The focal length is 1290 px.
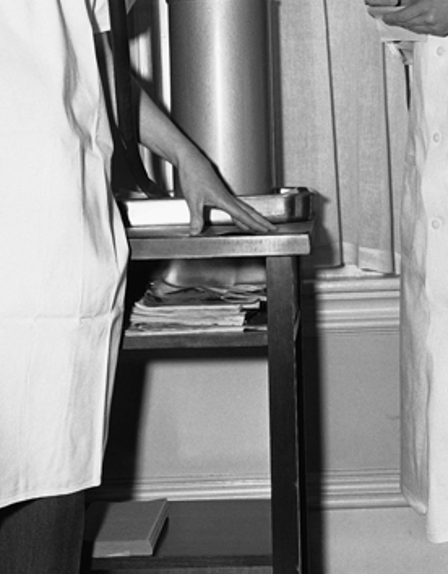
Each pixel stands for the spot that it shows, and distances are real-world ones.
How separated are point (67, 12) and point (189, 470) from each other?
121cm

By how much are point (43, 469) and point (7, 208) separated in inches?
15.4

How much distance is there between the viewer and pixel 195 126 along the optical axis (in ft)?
7.73

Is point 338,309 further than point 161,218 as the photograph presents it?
Yes

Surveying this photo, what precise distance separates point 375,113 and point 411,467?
2.63ft

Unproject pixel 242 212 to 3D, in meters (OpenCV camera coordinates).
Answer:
(0.03, -0.13, 2.20)

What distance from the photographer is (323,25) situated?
2723 millimetres

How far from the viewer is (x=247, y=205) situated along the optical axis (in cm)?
228

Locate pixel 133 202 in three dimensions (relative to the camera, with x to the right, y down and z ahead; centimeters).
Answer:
(-16, -15, 225)

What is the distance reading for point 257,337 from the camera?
7.45 ft

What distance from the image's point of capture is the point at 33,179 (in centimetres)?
186

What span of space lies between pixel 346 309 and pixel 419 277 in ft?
1.71

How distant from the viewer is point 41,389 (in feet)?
6.25

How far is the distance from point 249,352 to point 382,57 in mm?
695

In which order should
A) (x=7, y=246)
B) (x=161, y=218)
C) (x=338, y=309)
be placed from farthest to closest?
(x=338, y=309) → (x=161, y=218) → (x=7, y=246)

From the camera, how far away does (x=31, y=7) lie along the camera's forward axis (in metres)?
1.87

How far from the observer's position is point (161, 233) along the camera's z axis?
2.24 m

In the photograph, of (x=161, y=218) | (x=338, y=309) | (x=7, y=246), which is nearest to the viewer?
(x=7, y=246)

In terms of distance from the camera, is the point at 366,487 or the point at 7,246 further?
the point at 366,487

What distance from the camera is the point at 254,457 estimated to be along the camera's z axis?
2835mm

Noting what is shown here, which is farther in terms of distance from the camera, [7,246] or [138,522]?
[138,522]

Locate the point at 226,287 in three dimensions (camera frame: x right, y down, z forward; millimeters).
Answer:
(5, -1, 2501)

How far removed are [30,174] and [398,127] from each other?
1137mm
